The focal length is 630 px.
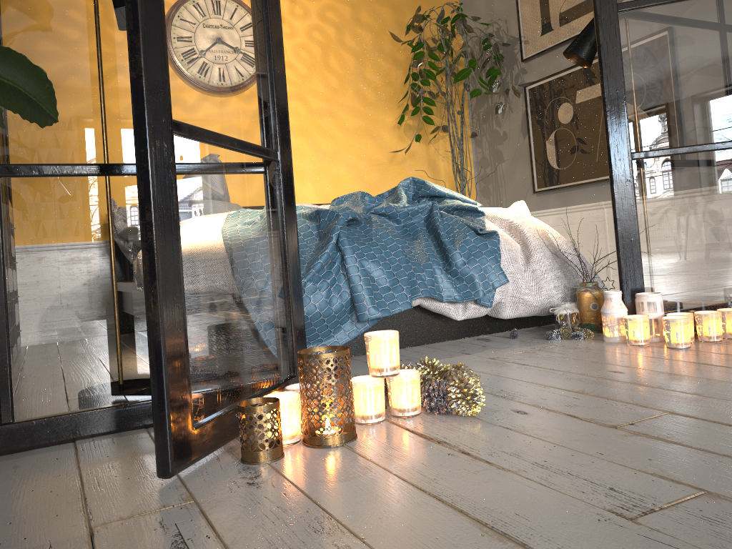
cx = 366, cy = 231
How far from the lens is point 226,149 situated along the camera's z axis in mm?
1431

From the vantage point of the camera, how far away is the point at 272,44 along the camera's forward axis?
1.70 meters

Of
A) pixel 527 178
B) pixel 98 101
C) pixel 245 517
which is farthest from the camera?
pixel 527 178

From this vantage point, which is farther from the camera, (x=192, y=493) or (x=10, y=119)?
(x=10, y=119)

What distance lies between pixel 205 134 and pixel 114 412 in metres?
0.70

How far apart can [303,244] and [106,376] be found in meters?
0.92

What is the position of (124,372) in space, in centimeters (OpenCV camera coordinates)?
(-58, 34, 153)

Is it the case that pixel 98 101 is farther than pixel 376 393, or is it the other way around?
pixel 98 101

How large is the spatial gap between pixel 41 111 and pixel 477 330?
6.42 feet

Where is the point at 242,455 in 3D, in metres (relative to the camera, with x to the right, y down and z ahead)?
(-0.24, 0.43, 1.21)

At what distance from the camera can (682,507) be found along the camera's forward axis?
867 mm

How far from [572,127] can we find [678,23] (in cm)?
207

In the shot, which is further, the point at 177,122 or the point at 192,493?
the point at 177,122

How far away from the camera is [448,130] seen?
15.7 feet

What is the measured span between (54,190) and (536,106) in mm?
3792

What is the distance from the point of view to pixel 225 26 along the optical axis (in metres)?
1.48

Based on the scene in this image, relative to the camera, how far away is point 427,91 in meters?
4.72

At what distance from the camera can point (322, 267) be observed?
2.21m

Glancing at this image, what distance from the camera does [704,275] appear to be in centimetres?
224

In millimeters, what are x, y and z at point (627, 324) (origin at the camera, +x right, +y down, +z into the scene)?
(875, 313, 2117)

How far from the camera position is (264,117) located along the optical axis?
5.37ft

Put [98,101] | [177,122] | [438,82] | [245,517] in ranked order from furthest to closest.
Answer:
[438,82]
[98,101]
[177,122]
[245,517]

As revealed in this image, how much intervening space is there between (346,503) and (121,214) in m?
0.93
